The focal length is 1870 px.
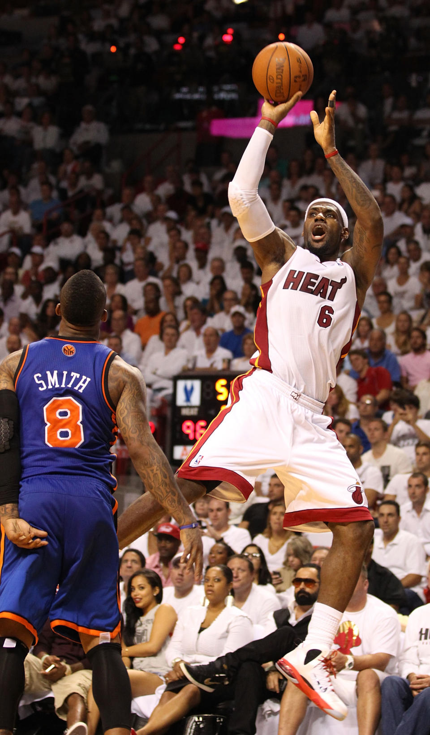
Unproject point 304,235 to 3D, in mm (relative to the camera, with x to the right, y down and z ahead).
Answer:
(520, -769, 10883)

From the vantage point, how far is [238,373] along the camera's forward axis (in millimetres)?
18656

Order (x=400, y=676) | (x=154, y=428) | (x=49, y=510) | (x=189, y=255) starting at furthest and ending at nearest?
(x=189, y=255), (x=154, y=428), (x=400, y=676), (x=49, y=510)

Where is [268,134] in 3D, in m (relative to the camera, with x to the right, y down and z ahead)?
(0.29, -1.27, 10.16)

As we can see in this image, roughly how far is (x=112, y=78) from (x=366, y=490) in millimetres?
22102

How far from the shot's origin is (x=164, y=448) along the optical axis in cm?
2083

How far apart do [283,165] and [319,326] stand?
2376 cm

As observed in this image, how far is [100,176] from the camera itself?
35719mm

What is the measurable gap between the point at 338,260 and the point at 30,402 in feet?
7.87

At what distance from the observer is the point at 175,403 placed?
19047 millimetres

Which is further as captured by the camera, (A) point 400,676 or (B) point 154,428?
(B) point 154,428

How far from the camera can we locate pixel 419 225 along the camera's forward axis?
1082 inches

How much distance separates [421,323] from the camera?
2406 cm

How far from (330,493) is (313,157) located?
22.1 meters

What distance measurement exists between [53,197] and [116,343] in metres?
11.9

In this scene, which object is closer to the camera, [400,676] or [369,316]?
[400,676]

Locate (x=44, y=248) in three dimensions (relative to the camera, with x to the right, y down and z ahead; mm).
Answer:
(-2966, -2073, 32531)

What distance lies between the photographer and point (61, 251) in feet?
105

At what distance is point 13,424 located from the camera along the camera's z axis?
29.0 ft

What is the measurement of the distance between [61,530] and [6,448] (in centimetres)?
48

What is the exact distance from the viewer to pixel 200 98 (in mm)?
37781

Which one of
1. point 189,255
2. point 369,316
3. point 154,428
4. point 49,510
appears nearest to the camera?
point 49,510
